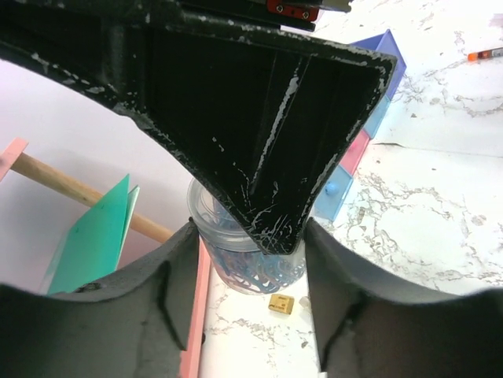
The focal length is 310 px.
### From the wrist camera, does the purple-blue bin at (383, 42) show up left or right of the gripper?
right

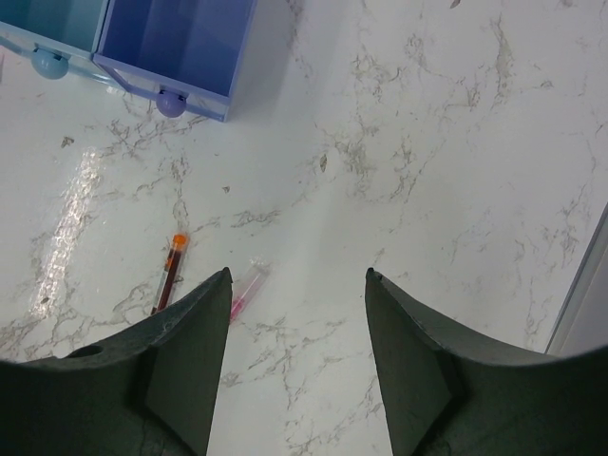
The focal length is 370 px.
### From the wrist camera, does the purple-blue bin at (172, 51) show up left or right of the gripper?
left

